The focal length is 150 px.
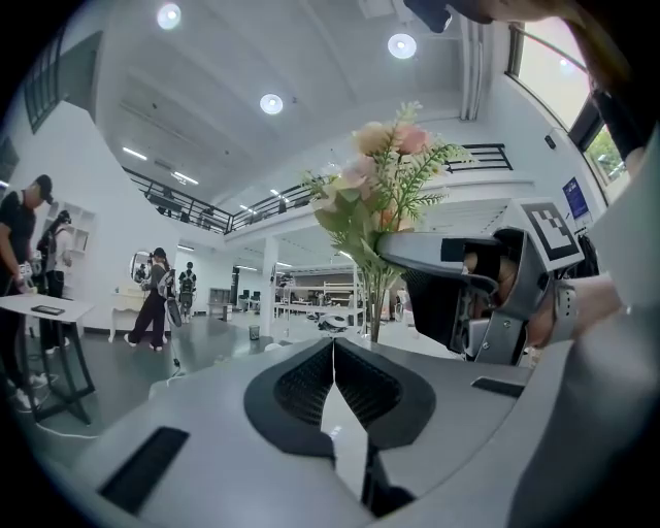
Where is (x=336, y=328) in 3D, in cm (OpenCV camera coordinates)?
(9.2, 104.2, 239.1)

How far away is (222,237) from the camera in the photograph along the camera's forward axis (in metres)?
4.44

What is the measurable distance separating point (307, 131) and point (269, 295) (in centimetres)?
469.0

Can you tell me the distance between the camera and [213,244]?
4.18 m

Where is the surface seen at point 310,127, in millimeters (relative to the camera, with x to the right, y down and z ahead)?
(-588, -4010, 3685)

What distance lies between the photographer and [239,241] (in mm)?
4103

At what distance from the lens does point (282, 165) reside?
14.763 ft

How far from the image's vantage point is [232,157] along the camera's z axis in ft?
14.32

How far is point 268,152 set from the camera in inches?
173.59

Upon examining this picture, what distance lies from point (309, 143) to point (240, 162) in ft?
9.06

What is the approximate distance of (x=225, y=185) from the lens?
210.33 inches

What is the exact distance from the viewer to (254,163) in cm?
472.5

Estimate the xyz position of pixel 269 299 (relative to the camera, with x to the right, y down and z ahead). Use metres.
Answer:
(-1.284, 0.753, 3.094)

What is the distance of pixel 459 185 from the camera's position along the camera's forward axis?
1.81 m
